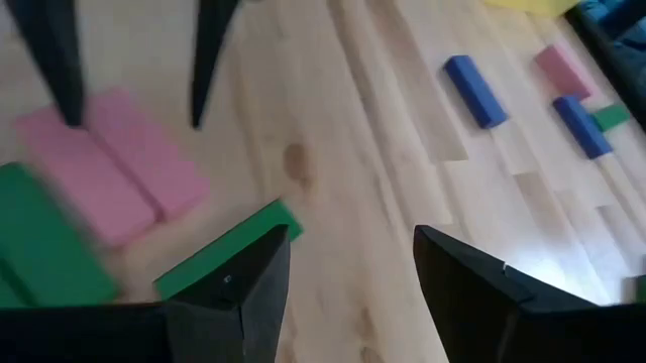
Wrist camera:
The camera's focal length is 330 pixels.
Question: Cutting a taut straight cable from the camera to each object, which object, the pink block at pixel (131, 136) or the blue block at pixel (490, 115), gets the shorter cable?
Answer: the pink block

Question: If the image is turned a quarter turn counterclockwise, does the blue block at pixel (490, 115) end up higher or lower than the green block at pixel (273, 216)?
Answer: higher

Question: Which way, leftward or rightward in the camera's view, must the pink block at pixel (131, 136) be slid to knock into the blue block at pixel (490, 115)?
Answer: rightward

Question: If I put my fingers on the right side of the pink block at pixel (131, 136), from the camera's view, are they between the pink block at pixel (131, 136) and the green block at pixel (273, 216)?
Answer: yes

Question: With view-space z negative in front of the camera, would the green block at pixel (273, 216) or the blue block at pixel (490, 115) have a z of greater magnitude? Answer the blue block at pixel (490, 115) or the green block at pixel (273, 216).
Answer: the blue block

